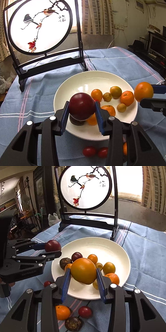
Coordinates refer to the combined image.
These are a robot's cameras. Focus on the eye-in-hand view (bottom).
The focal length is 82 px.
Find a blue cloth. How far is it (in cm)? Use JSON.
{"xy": [150, 258], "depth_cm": 25.6}
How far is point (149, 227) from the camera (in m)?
0.750
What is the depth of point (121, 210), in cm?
88.4
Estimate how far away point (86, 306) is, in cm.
15.9
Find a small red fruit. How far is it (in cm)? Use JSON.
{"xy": [84, 311], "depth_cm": 14.5}
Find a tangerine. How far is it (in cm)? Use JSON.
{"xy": [62, 311], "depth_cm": 14.0}
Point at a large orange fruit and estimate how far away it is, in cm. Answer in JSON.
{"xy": [84, 271], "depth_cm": 10.5}
